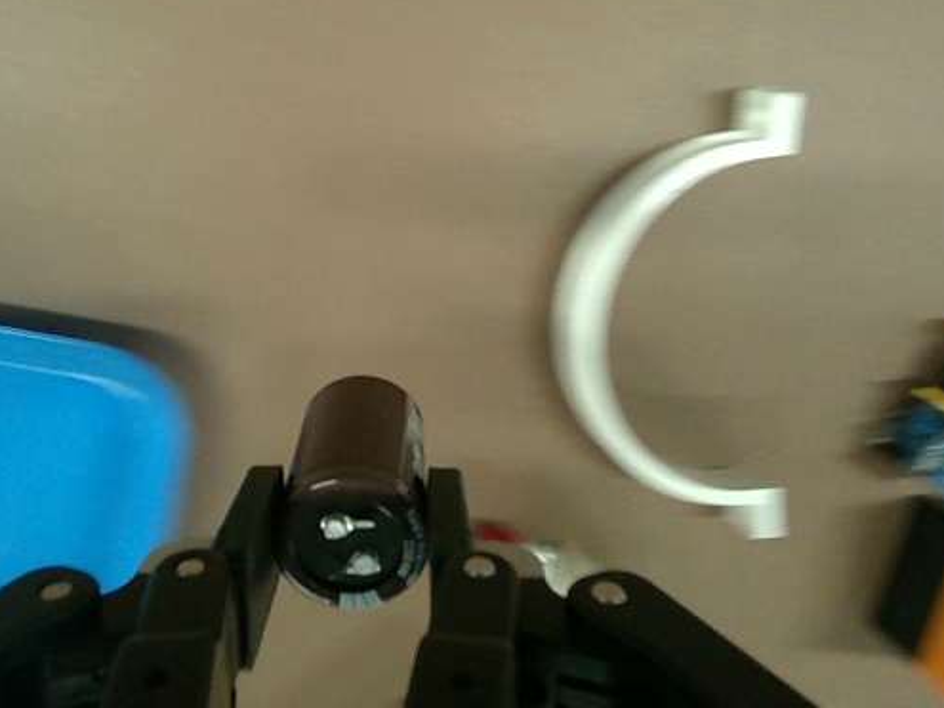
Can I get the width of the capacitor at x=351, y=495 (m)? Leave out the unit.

0.027

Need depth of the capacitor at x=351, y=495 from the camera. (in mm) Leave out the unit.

137

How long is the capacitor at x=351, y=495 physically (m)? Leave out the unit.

0.052

